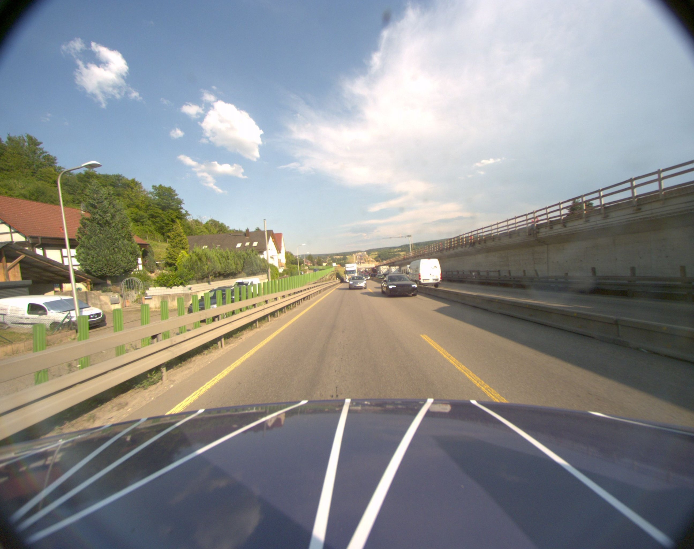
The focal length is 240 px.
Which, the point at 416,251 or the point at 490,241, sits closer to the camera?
the point at 490,241

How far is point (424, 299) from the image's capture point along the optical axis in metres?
14.1

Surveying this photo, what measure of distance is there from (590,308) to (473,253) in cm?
2370

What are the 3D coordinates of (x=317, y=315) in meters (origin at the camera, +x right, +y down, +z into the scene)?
(-1.28, 1.60, 10.11)

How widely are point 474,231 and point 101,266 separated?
114ft

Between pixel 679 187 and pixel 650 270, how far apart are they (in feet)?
15.1

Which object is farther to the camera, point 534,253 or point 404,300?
point 534,253

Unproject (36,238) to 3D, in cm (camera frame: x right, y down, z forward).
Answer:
(-2415, -297, 1886)

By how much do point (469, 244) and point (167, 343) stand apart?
3281cm

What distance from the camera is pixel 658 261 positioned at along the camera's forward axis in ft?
42.4

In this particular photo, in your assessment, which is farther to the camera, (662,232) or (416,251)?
(416,251)

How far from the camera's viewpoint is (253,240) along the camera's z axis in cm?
4774

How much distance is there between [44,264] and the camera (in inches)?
593

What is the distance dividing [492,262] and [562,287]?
36.8ft

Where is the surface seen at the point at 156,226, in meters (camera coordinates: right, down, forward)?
(-45.22, -12.00, 57.52)

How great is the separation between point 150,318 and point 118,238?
291 inches

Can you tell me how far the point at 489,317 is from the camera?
855 cm

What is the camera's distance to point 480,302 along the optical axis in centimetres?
961

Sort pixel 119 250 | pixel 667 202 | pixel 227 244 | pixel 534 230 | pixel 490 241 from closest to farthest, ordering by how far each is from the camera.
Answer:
pixel 667 202 → pixel 119 250 → pixel 534 230 → pixel 490 241 → pixel 227 244

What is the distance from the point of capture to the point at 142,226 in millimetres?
56835

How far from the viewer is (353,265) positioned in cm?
5295

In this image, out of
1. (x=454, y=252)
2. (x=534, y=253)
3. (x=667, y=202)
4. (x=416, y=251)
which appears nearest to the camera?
(x=667, y=202)

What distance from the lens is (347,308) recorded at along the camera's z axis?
38.2 feet
